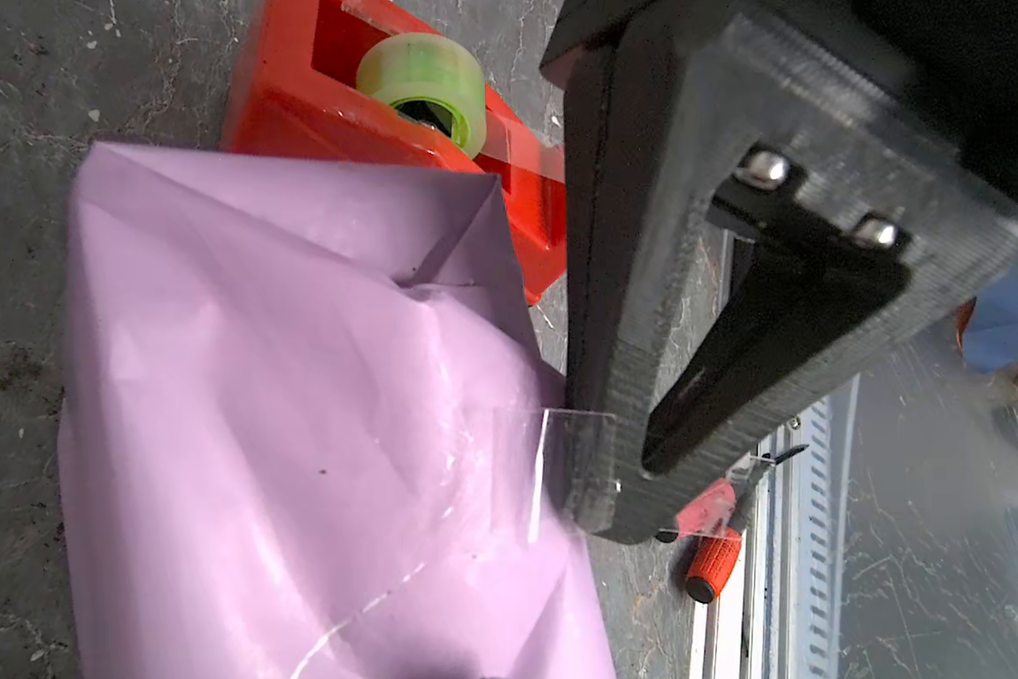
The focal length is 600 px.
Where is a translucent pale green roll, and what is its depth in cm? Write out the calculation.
Pixel: (422, 74)
Edges: (374, 46), (484, 112)
Size in pixels = sqrt((484 - 374)^2 + (112 - 46)^2) = 128 px
Actual size: about 4.2 cm
Distance = focal length * actual size / size in pixels = 600 * 4.2 / 128 = 19.7 cm
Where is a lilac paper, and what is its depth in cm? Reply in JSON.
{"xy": [298, 329], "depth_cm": 8.8}
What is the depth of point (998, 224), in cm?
8.9
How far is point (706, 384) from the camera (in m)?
0.11
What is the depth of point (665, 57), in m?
0.08
